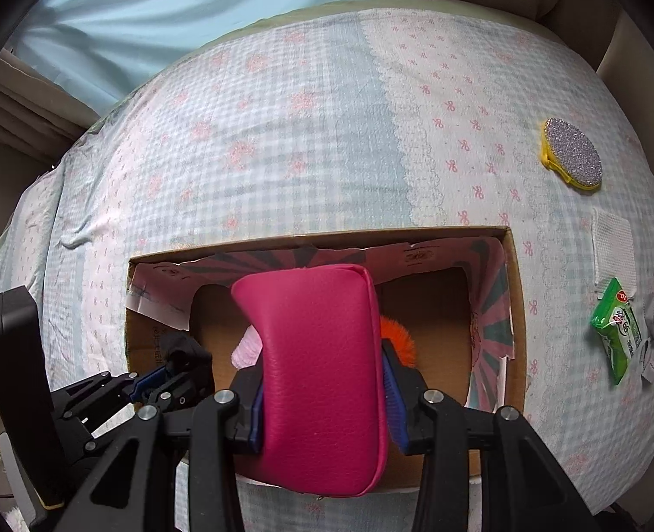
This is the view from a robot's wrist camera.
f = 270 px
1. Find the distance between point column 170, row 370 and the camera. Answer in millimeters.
Around 149 millimeters
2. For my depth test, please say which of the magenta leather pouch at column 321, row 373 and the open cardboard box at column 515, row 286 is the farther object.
The open cardboard box
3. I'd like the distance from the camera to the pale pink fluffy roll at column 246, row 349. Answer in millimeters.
Around 222 millimeters
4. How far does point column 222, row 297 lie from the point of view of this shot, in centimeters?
Around 27.5 centimeters
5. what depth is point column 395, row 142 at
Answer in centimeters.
Around 27.1 centimeters
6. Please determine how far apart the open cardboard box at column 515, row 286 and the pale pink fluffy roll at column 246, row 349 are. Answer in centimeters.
Around 21.8 centimeters
